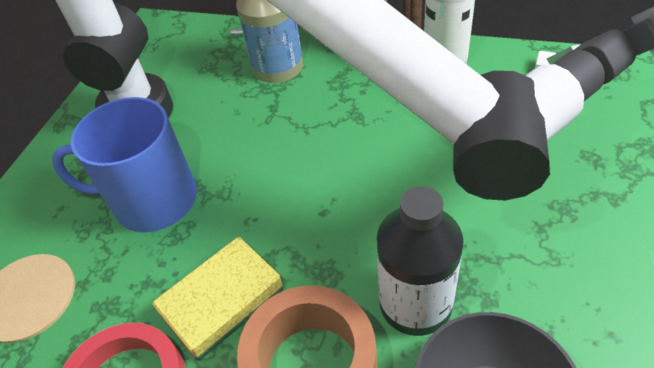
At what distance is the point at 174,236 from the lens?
0.576 metres

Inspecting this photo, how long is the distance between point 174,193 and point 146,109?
3.55 inches

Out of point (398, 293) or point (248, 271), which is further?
point (248, 271)

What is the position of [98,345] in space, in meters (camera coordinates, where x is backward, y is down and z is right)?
(-0.479, 0.138, -0.196)

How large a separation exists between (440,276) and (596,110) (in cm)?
35.0

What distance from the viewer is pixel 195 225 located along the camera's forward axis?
22.96 inches

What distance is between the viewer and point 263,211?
586 mm

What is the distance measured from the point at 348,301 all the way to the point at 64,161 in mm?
406

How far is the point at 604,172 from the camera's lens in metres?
0.577

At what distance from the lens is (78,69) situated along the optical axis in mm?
608

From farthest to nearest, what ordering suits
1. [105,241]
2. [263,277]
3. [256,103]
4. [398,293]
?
[256,103], [105,241], [263,277], [398,293]

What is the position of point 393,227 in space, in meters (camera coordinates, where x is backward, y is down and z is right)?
(-0.412, 0.032, 0.049)

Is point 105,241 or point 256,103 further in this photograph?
point 256,103

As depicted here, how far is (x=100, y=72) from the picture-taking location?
60.7 cm

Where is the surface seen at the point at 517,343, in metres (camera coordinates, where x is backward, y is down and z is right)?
(-0.447, 0.127, 0.152)

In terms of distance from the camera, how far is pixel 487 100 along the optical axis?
397mm

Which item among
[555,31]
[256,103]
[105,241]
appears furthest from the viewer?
[555,31]

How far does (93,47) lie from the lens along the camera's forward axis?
1.905ft

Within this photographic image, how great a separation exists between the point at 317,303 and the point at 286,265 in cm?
9.0

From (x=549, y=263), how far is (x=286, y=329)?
249 millimetres

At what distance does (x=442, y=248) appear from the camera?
1.323ft

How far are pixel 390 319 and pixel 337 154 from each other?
21.4 cm
